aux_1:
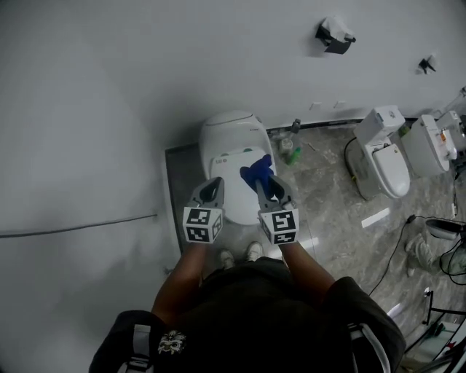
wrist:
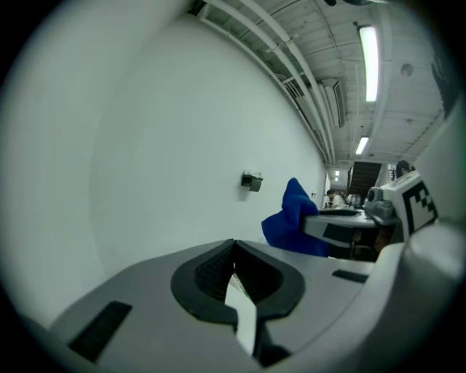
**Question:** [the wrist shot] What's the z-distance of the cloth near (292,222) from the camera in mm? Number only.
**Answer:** 129

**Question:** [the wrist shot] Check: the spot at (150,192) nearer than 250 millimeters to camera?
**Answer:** no

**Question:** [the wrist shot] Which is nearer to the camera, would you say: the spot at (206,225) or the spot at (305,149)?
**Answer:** spot at (206,225)

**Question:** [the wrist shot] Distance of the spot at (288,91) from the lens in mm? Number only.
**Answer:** 1336

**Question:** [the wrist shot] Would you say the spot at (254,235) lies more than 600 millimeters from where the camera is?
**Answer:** yes

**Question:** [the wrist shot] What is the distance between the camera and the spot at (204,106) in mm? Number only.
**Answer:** 671

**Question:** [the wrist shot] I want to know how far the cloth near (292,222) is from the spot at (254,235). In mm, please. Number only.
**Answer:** 1193

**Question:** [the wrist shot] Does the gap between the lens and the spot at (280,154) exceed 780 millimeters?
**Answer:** yes

